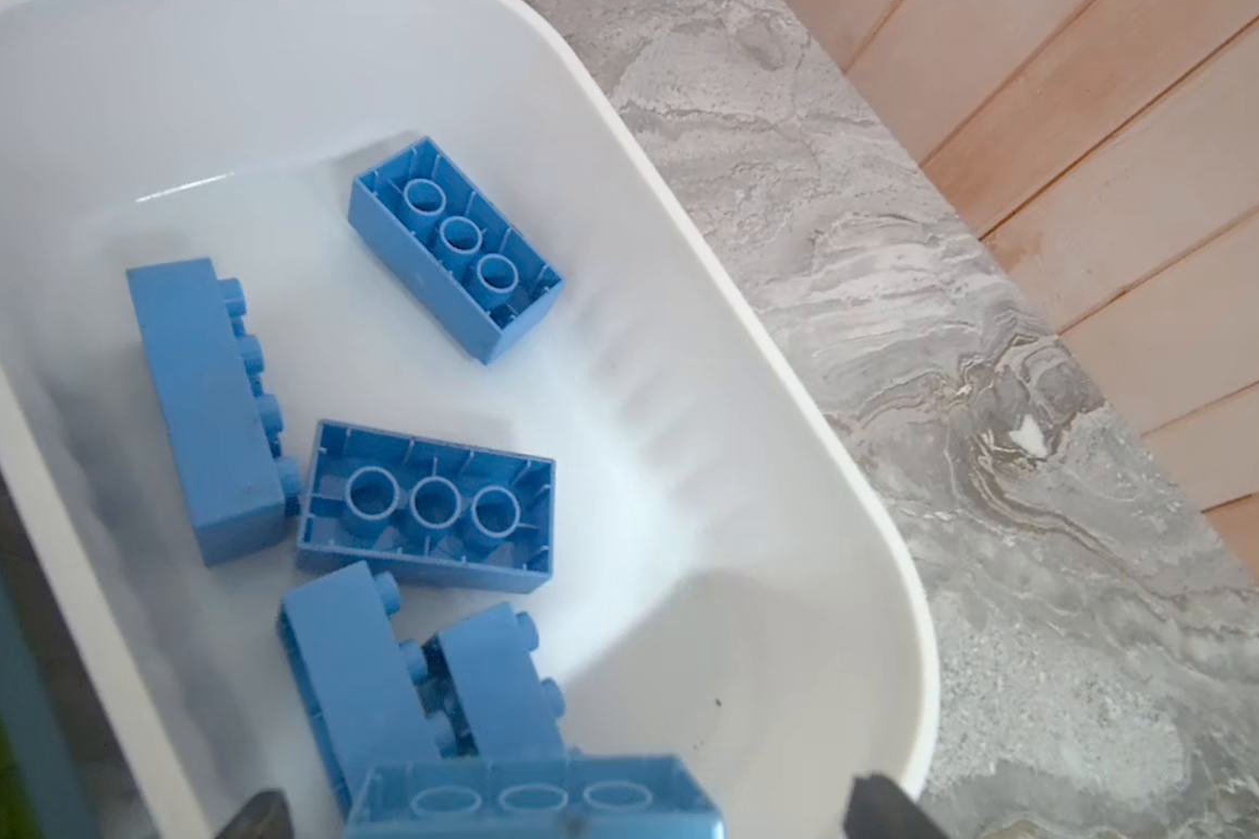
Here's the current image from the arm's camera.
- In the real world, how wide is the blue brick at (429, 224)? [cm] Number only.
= 3.5
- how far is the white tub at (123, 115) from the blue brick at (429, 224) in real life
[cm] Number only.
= 7.9
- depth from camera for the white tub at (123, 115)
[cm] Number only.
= 18.2
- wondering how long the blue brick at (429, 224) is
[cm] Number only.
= 6.3
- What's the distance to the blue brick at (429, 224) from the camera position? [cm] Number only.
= 21.7
